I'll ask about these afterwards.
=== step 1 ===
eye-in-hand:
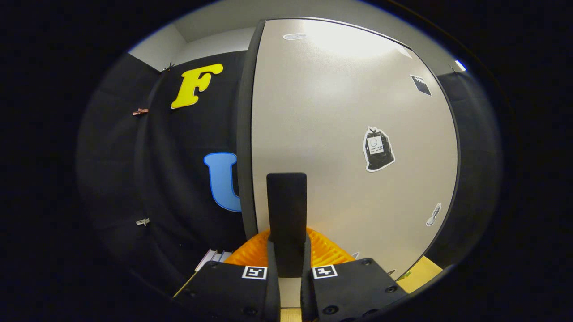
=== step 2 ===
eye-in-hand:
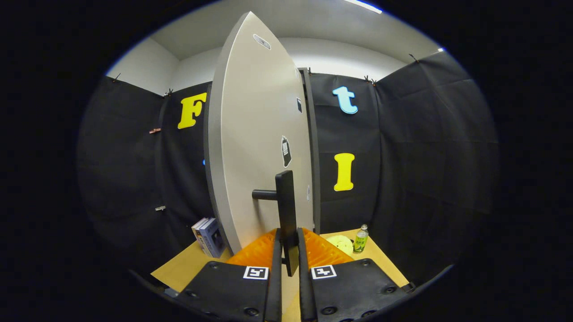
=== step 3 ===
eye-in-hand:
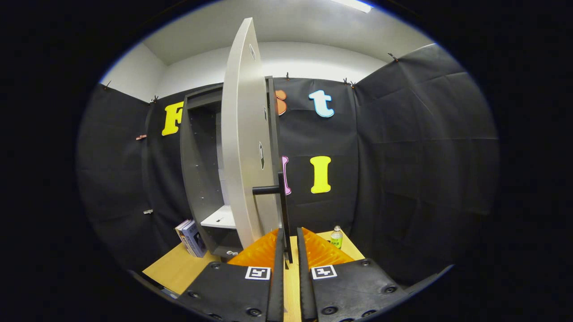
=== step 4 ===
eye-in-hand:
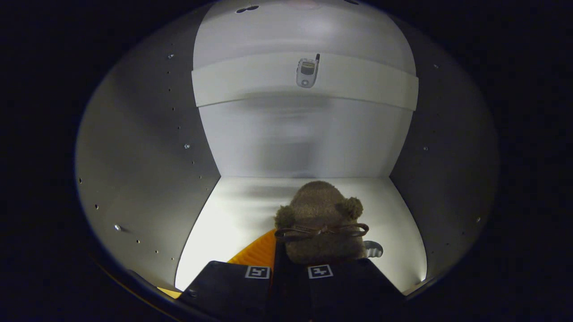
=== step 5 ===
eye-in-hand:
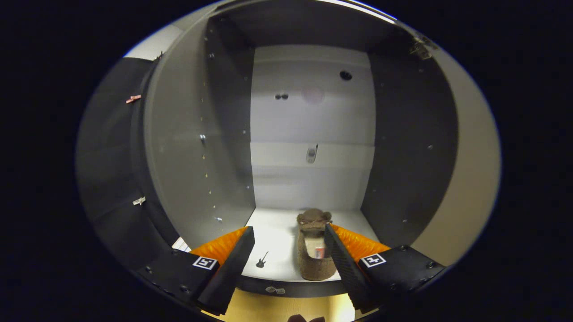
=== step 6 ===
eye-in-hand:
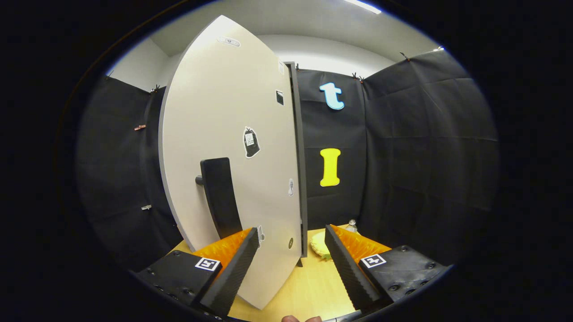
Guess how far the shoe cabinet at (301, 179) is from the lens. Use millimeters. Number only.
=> 434
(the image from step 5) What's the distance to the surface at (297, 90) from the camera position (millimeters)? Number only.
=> 346
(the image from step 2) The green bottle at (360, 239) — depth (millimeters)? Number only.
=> 595
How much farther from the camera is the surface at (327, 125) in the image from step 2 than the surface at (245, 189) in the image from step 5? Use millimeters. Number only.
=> 607
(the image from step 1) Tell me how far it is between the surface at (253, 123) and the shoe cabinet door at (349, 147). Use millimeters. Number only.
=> 105
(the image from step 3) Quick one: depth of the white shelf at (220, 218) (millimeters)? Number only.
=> 540
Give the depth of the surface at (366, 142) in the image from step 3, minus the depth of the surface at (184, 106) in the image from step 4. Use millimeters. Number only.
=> 870
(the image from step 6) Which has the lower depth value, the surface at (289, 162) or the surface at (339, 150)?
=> surface at (289, 162)
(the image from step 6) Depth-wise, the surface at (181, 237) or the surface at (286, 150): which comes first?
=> surface at (286, 150)
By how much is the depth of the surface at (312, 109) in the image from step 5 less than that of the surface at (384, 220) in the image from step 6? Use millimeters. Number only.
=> 539
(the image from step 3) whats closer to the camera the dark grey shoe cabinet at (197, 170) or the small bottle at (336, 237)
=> dark grey shoe cabinet
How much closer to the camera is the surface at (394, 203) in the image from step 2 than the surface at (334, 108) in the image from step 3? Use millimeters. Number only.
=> 184
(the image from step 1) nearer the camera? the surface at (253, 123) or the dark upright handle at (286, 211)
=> dark upright handle at (286, 211)
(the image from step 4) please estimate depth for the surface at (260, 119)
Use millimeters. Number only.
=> 197
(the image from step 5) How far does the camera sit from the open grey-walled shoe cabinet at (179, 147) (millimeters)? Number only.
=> 142
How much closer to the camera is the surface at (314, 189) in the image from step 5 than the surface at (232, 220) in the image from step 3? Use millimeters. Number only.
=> 105
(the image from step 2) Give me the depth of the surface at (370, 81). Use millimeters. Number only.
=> 964
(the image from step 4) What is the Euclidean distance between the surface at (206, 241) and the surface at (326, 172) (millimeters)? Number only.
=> 233
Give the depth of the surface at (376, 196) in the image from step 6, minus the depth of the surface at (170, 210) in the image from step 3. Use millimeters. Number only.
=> 221
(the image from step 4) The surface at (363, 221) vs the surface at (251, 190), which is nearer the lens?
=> surface at (363, 221)
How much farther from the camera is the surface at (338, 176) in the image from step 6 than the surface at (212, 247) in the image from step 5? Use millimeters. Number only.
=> 982
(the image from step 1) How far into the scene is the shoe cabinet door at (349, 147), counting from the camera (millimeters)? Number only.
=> 144
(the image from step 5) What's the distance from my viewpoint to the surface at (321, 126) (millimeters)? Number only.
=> 370
